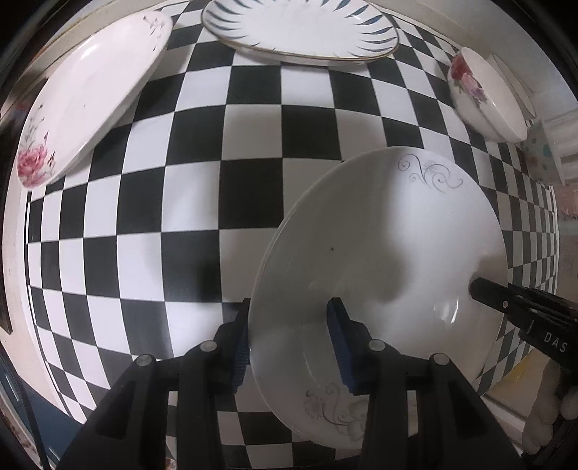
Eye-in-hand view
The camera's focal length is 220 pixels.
How far is it from the surface at [369, 390] over to the surface at [337, 104]? Use a full sentence.
Answer:
The straight-line distance between the surface at [369, 390] and the surface at [337, 104] is 0.155 m.
Camera-to-surface at [337, 104] range? Use a full sentence.
Answer:
Measured from the camera, the surface at [337, 104] is 0.122 m away.
How much distance separates the camera from the surface at [172, 121]? Use a full sentence.
Answer:
The photo places the surface at [172, 121] at a depth of 0.111 m.
Looking at this photo, would you say the surface at [276, 58] is nearer to the camera than the surface at [391, 422]?
Answer:
no
Depth reading at the surface at [289, 370]? Use a full sentence.
Answer:
Measured from the camera, the surface at [289, 370] is 0.106 m away.
How far does the camera sit from the surface at [219, 294]? Tell me briefly.
Answer:
The surface at [219, 294] is at a depth of 0.113 m.
How far from the camera would you say the surface at [369, 390] is? Use a full sentence.
Answer:
From the viewpoint of this photo, the surface at [369, 390] is 0.061 m away.
If you stretched a string from the surface at [276, 58] straight to the surface at [391, 422], how long would it be? Use a full sentence.
Answer:
The surface at [276, 58] and the surface at [391, 422] are 0.191 m apart.
